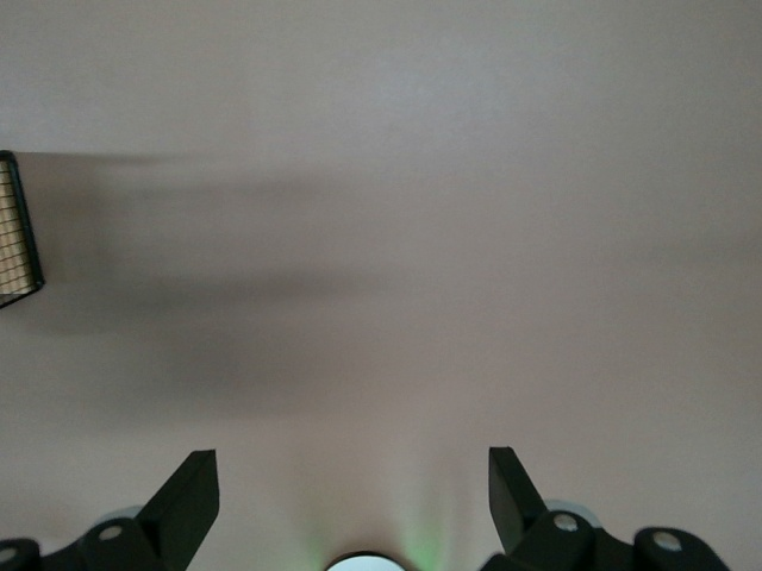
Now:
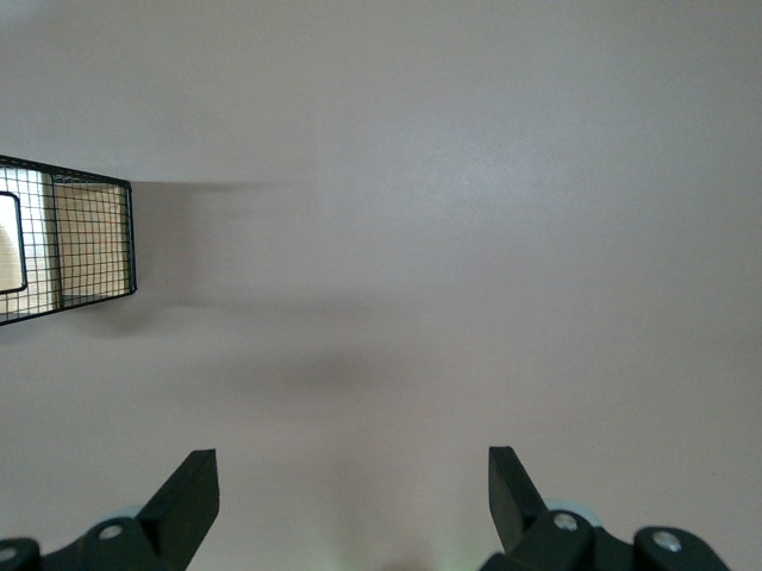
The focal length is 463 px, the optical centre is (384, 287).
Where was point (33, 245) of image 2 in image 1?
out of view
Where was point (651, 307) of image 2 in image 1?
[626, 287]
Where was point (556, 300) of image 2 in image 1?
[528, 282]
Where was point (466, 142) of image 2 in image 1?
[431, 102]
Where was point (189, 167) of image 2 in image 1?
[89, 134]
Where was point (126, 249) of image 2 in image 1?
[22, 238]
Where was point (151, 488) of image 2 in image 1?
[95, 488]
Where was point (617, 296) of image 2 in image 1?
[592, 277]
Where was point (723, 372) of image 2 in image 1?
[690, 350]
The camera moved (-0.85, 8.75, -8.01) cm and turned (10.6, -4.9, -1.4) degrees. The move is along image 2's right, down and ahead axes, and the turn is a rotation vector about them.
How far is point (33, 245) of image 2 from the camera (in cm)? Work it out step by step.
Match in image 1: out of view, so can't triangulate
Estimated depth ≈ 49.5 cm
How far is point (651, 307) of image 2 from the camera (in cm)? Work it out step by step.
Match in image 1: (626, 287)
Lens distortion: small
Corrected for the turn = (626, 287) rotated by (-10.6, 4.9, 1.4) degrees = (683, 383)
Shift in y = 383 - 307 = 76 px
Pixels from centre = 383 - 287 = 96 px
Depth = (focal length · move down - pixels from centre · move ahead) / shift = (463 · 8.75 - 96 · (-8.01)) / 76 = (4051.25 - (-768.96)) / 76 = 4820.21 / 76 = 63.4 cm
